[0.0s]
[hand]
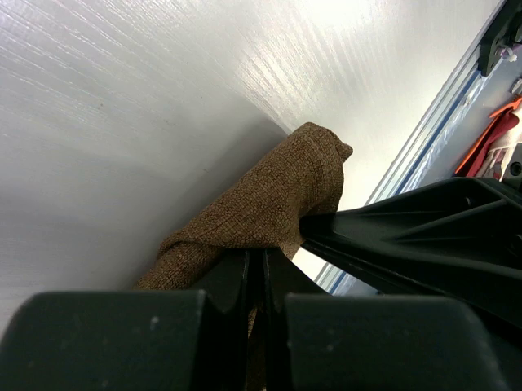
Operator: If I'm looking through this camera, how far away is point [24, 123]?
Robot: 3.0 inches
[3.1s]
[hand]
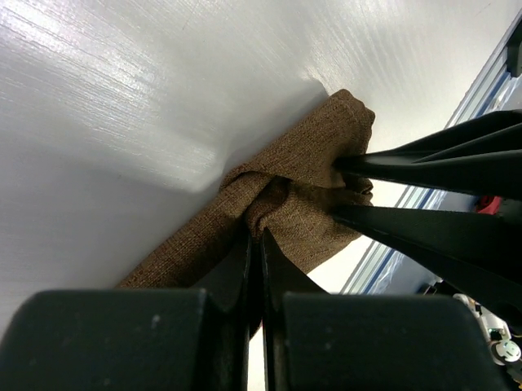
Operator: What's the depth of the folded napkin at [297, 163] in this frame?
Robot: 5.3 inches
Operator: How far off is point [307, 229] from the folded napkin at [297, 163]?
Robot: 1.3 inches
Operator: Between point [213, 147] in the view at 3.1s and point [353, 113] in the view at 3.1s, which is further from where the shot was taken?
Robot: Point [353, 113] in the view at 3.1s
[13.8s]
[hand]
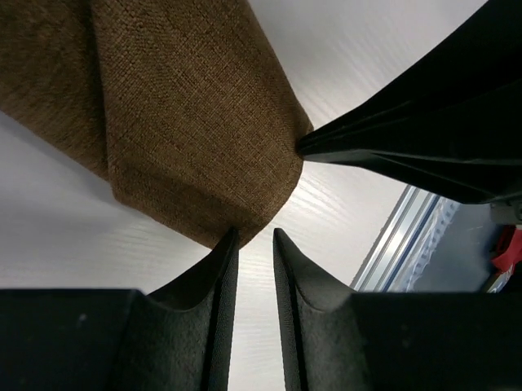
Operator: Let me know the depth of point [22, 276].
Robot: 4.9 inches
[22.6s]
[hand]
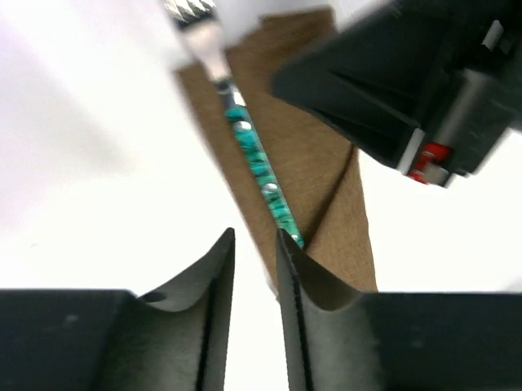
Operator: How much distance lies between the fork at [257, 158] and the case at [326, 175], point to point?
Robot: 2.1 inches
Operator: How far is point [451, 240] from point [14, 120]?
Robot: 14.3 inches
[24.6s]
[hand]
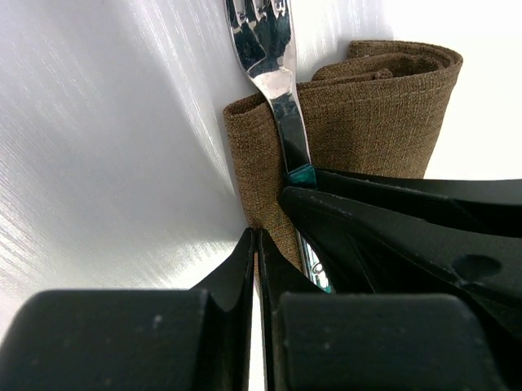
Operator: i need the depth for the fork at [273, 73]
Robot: 4.3 inches
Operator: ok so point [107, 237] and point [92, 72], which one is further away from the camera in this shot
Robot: Point [107, 237]
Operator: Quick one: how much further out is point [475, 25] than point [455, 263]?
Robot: 3.8 inches
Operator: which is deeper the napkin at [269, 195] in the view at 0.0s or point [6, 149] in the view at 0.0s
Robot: The napkin at [269, 195] in the view at 0.0s
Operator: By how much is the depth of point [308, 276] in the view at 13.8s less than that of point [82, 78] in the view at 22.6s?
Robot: 3.7 inches
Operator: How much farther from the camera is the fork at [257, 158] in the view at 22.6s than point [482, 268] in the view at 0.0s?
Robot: 4.6 inches
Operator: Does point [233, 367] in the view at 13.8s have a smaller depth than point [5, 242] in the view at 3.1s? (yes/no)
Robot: No
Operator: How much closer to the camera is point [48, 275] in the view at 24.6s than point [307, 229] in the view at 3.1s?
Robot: 1.6 inches
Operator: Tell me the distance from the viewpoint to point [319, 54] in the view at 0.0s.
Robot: 5.6 inches
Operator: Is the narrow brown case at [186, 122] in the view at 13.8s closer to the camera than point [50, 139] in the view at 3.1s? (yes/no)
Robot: No
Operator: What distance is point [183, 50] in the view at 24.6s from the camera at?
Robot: 4.0 inches
